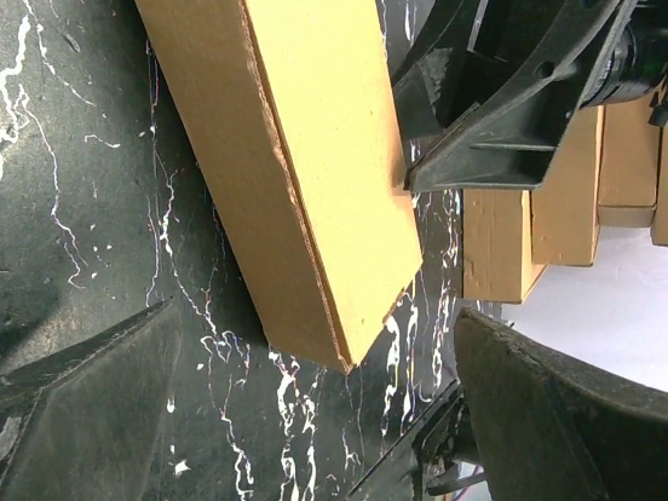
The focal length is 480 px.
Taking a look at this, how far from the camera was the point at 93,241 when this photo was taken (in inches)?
6.34

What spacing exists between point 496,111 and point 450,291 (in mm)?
295

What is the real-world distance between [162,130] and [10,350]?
0.09 meters

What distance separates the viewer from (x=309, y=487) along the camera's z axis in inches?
11.28

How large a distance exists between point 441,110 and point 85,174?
210 millimetres

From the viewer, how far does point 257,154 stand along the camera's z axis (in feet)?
0.56

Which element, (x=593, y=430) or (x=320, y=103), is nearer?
(x=593, y=430)

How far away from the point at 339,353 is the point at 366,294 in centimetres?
3.1

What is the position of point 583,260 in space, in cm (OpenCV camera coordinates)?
(27.2, 1.1, 52.1)

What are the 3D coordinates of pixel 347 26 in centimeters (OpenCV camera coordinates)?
(0.6, -9.2, 19.6)

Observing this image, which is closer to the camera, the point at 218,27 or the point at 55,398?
the point at 55,398

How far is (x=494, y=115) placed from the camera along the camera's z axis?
23.0cm

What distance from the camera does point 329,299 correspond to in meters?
0.20

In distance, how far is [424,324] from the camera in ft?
1.43

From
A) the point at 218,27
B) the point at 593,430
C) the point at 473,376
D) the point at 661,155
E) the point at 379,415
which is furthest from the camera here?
the point at 661,155

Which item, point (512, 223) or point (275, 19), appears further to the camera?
point (512, 223)

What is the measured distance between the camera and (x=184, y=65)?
0.17 m

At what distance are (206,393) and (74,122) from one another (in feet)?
0.41

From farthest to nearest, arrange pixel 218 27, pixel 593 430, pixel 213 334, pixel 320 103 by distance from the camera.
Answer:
1. pixel 213 334
2. pixel 320 103
3. pixel 218 27
4. pixel 593 430

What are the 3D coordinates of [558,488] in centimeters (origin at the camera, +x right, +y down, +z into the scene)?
(4.0, 4.2, 8.3)

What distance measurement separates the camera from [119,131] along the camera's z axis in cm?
16.7

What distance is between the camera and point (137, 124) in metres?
0.17

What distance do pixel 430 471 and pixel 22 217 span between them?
429mm
